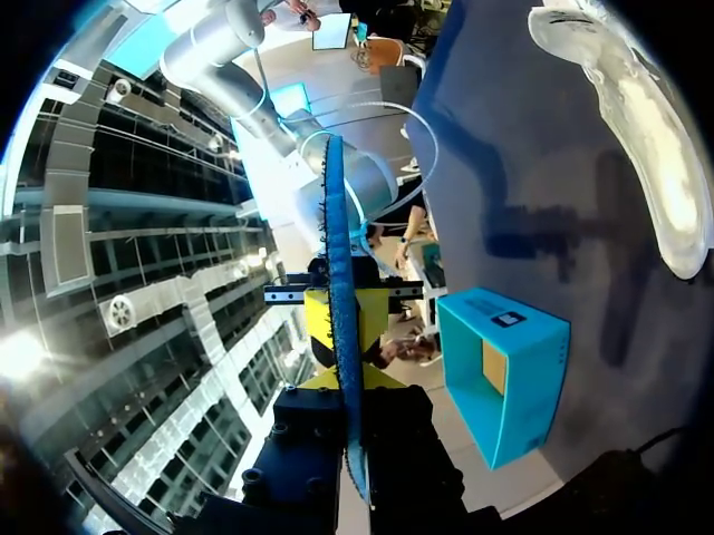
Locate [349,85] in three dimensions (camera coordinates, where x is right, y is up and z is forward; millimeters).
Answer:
(-45, 1680, 1619)

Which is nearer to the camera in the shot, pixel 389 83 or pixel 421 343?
pixel 389 83

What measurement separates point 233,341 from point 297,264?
12.093ft

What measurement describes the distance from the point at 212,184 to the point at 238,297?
3089 millimetres

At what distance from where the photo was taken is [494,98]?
28.2 cm

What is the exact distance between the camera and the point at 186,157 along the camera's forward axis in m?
4.130

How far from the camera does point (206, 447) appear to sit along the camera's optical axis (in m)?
2.983

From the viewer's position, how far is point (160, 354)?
301.5 cm

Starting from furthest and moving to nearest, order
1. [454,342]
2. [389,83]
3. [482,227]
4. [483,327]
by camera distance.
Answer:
[389,83]
[454,342]
[482,227]
[483,327]

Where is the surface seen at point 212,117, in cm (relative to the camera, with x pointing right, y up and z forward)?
(-398.0, 435.2, 463.1)

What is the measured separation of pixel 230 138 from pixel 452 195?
7297 millimetres

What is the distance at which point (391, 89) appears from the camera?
3.688 feet

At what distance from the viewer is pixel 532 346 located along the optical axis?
25.7 centimetres

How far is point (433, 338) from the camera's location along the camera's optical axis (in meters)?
2.041

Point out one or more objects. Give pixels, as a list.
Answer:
- shoe (647, 146)

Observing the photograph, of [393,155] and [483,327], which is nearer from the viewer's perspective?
[483,327]

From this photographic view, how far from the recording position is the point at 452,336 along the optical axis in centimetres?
62.2

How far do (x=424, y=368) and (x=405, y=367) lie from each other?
0.671ft
